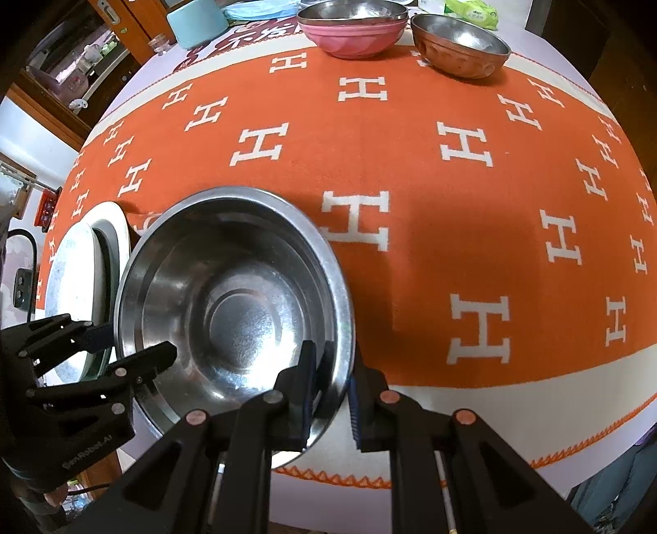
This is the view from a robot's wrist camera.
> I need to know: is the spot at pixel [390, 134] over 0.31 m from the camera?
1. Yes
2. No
2. No
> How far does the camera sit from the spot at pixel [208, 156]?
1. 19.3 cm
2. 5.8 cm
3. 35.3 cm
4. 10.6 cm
1. 19.3 cm
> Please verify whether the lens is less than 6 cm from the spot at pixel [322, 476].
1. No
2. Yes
1. No
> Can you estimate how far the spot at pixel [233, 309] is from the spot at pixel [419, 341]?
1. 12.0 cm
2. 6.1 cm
1. 12.0 cm
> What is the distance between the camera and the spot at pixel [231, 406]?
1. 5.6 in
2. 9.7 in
1. 5.6 in
